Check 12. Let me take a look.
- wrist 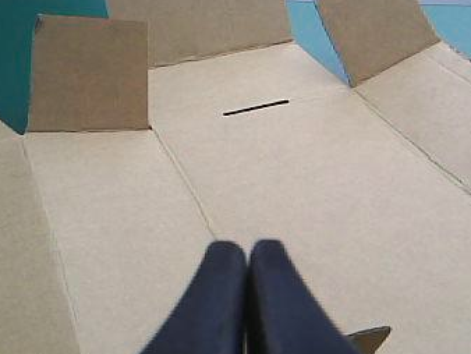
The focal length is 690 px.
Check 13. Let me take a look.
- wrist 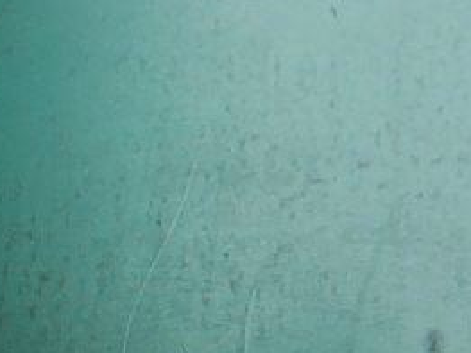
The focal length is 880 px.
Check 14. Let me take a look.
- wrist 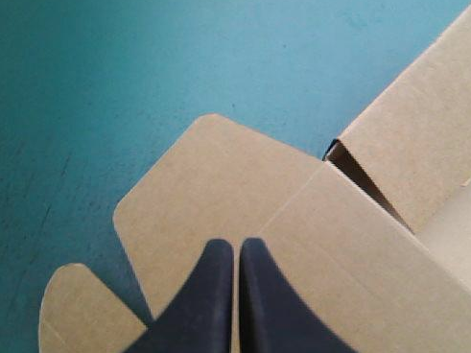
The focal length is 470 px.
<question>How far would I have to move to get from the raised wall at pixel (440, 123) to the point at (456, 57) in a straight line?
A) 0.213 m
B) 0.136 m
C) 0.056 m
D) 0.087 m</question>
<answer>C</answer>
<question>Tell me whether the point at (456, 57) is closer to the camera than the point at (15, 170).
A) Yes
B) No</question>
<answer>A</answer>
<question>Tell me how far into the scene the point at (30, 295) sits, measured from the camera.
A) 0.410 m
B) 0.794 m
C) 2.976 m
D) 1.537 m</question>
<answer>A</answer>
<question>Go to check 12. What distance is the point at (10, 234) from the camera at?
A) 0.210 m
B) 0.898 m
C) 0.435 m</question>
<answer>C</answer>
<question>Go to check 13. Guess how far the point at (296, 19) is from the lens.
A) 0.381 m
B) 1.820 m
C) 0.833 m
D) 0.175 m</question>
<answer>A</answer>
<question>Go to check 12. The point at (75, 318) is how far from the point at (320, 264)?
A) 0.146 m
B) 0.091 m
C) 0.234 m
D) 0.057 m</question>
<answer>A</answer>
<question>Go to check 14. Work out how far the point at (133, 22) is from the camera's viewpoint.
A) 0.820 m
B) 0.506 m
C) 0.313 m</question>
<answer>B</answer>
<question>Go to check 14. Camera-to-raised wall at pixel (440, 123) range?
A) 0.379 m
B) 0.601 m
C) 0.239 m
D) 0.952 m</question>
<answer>A</answer>
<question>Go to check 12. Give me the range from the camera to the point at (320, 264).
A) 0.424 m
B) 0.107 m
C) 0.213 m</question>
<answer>A</answer>
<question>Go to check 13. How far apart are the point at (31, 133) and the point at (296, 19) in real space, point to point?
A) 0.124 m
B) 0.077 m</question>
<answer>A</answer>
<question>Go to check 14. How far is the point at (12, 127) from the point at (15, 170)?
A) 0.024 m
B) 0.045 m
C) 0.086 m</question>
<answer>B</answer>
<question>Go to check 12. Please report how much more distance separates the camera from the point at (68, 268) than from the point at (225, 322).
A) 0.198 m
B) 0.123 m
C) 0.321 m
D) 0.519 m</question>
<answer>C</answer>
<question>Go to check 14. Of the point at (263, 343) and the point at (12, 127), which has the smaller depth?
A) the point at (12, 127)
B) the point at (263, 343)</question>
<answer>B</answer>
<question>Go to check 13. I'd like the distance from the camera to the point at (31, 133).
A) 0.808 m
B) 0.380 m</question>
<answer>B</answer>
